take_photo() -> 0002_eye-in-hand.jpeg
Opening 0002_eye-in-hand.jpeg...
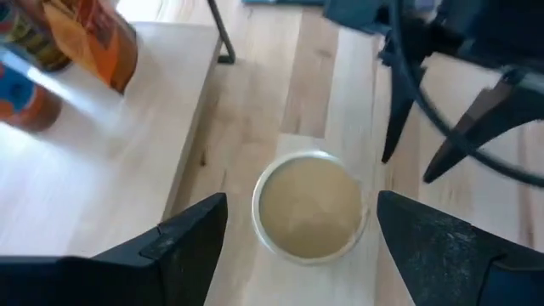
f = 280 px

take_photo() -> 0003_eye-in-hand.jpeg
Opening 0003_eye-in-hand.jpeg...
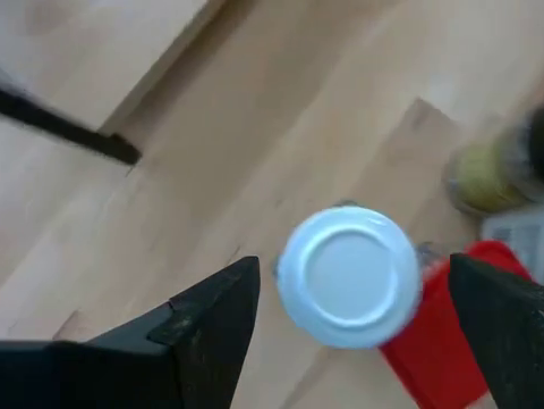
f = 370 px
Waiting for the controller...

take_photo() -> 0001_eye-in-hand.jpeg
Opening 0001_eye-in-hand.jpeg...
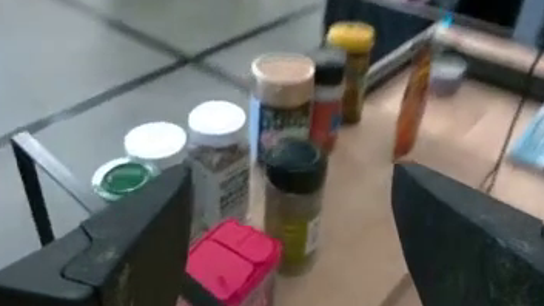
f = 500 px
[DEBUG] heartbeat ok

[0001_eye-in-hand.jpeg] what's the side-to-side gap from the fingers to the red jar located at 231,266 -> About 1.7 centimetres left, I think.
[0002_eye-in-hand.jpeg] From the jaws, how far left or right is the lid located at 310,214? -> Best guess: 0.9 centimetres right.
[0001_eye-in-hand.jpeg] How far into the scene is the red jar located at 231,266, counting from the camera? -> It's 30.4 centimetres away.
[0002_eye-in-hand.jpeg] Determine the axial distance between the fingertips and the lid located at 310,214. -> Around 2.8 centimetres to go.
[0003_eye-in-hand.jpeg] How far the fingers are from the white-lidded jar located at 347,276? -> Close to 0.9 centimetres.
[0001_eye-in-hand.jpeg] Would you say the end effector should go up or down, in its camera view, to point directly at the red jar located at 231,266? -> Needs to go down.
